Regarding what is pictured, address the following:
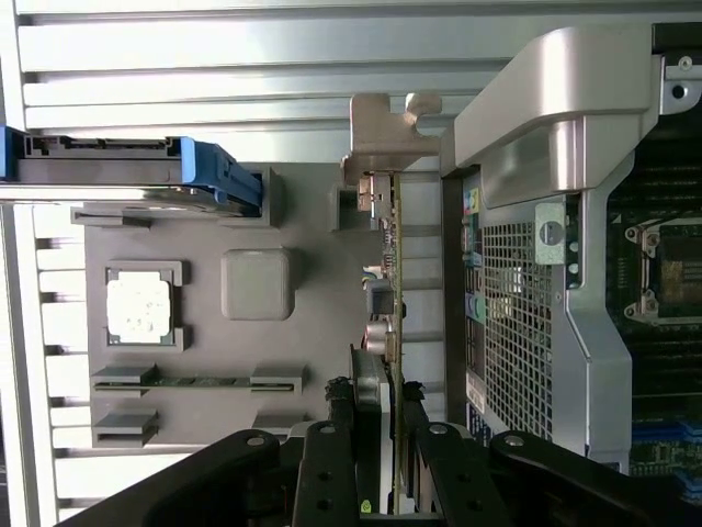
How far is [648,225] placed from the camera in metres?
0.30

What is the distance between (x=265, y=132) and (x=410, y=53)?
12.0cm

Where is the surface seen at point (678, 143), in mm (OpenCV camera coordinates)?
(230, -88, 298)

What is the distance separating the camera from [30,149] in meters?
0.16

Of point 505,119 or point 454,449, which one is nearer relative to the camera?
point 454,449

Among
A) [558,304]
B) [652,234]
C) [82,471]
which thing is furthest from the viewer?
[82,471]

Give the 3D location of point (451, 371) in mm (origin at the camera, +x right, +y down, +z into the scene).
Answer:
(73, 74, 310)

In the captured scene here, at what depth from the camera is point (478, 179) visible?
0.885ft

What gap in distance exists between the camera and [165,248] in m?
0.31

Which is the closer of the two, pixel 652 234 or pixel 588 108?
pixel 588 108

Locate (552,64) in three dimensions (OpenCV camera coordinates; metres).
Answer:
(0.073, -0.073, 0.153)

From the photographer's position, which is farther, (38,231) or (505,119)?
(38,231)

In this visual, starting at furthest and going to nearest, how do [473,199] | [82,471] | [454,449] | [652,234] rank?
[82,471]
[652,234]
[473,199]
[454,449]

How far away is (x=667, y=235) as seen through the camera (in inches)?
11.92

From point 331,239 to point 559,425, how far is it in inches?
7.51

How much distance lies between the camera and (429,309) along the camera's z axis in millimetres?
323

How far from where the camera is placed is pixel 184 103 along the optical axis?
314 mm

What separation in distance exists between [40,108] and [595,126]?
1.183 ft

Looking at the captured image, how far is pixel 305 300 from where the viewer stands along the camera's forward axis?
317 millimetres

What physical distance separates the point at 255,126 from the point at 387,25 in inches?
4.76

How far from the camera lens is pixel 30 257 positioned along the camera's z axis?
0.32 m

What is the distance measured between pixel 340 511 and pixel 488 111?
189 mm

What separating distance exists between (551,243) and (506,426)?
0.12 metres
